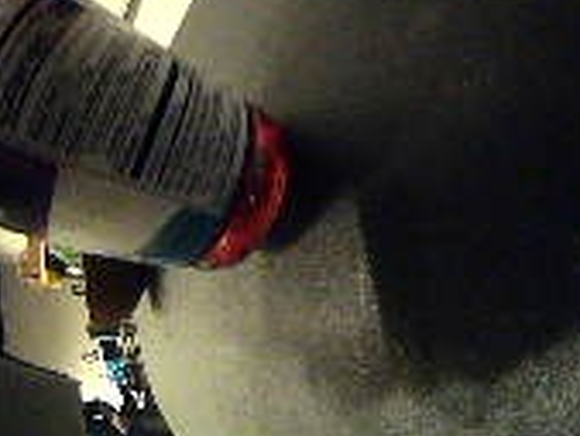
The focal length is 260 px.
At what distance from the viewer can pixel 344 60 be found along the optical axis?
0.09m

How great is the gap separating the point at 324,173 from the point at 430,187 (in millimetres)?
39

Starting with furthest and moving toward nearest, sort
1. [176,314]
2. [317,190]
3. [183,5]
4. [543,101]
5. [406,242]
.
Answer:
[183,5]
[176,314]
[317,190]
[406,242]
[543,101]

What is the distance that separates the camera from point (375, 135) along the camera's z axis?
0.07 meters

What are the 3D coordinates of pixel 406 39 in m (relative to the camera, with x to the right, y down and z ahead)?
(0.035, -0.056, 0.064)

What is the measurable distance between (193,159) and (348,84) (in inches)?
2.28

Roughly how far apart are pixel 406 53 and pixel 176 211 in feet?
0.27

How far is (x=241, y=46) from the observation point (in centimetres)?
16.8

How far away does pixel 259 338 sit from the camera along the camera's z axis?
4.51 inches

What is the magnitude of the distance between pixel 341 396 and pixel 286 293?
0.04 metres

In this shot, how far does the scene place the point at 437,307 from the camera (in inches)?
2.13

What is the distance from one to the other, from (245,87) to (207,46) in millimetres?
167

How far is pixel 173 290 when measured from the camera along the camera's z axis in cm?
24.3

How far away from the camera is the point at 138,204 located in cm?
6.2

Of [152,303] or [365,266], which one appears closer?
[365,266]

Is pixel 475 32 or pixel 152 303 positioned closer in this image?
pixel 475 32

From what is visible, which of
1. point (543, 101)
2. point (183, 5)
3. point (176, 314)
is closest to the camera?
point (543, 101)

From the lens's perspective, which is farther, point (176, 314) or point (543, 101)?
point (176, 314)

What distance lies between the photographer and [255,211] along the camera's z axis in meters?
0.08

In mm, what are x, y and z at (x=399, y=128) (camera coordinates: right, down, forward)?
(31, -25, 66)

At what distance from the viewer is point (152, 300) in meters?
0.34

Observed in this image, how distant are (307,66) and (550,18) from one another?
0.307 feet

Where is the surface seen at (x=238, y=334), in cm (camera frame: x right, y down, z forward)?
(-2.8, 6.0, 13.1)
